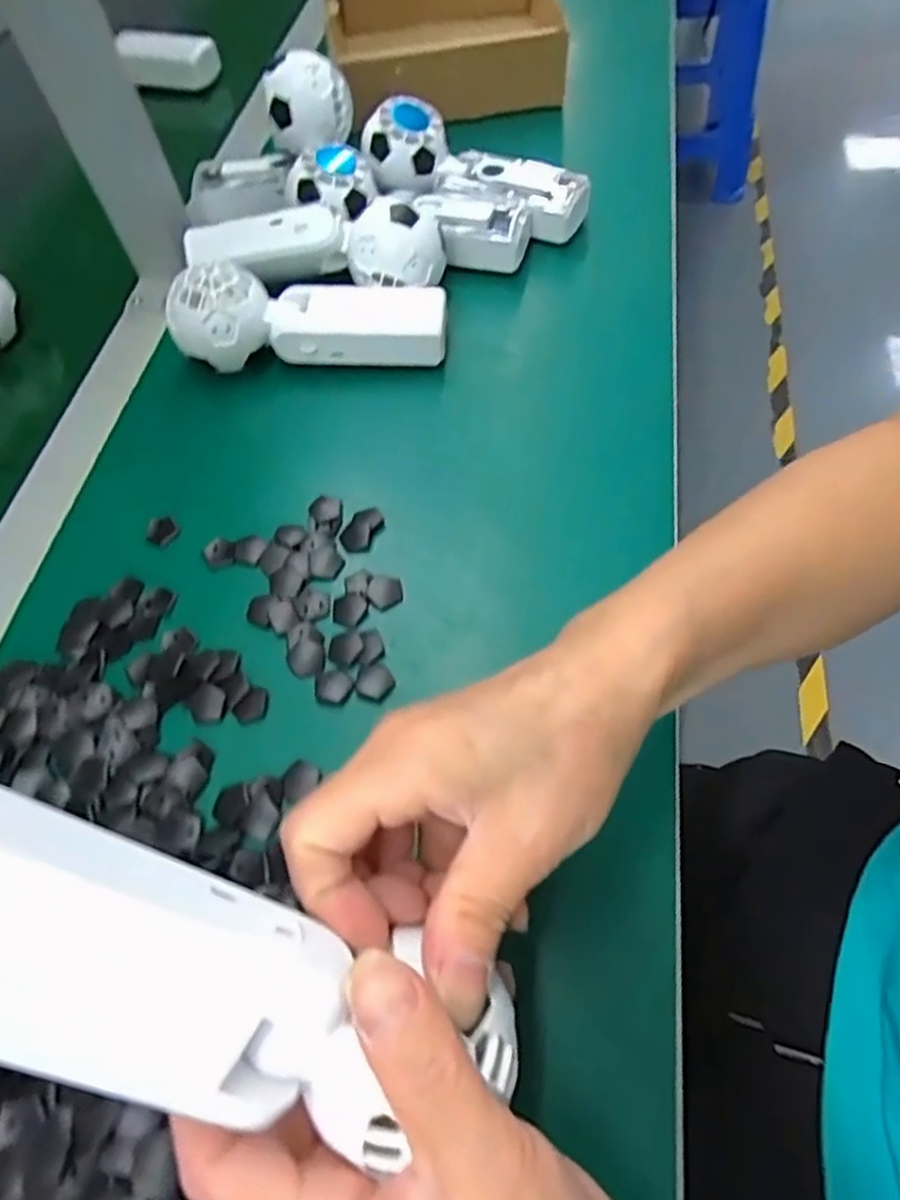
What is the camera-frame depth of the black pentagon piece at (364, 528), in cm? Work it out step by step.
Edges: (375, 508), (346, 552)
Actual size across the line of sight ≈ 2.9 cm
Size in pixels = √((375 - 346)² + (552 - 508)²) = 53 px
Focal length ≈ 670 px
Distance from the camera = focal length · actual size / size in pixels = 670 · 2.9 / 53 = 36.7 cm
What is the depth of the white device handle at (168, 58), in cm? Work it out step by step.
Edges: (119, 57), (221, 65)
Actual size across the line of sight ≈ 9.9 cm
Size in pixels = √((221 - 119)² + (65 - 57)²) = 102 px
Distance from the camera = focal length · actual size / size in pixels = 670 · 9.9 / 102 = 65.0 cm
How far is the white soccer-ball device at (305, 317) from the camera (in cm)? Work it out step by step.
Edges: (164, 316), (445, 316)
Actual size across the line of sight ≈ 17.5 cm
Size in pixels = 445 - 164 = 281 px
Distance from the camera = focal length · actual size / size in pixels = 670 · 17.5 / 281 = 41.7 cm
